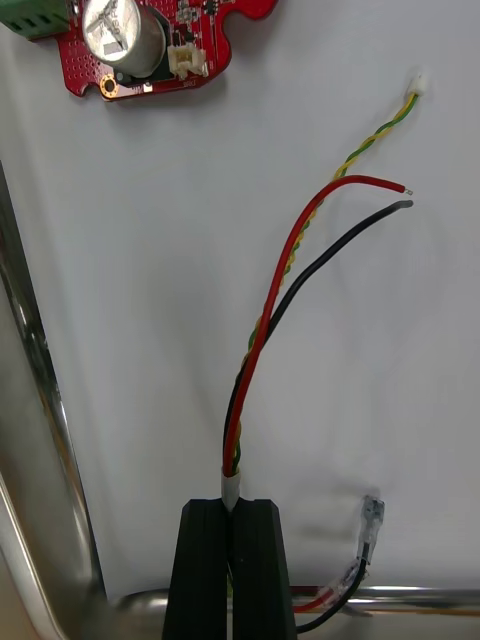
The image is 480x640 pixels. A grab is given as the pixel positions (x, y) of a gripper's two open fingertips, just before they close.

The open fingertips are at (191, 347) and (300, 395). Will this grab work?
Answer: Yes

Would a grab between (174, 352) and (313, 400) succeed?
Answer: Yes

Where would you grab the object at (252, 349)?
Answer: [[219, 429], [277, 293]]

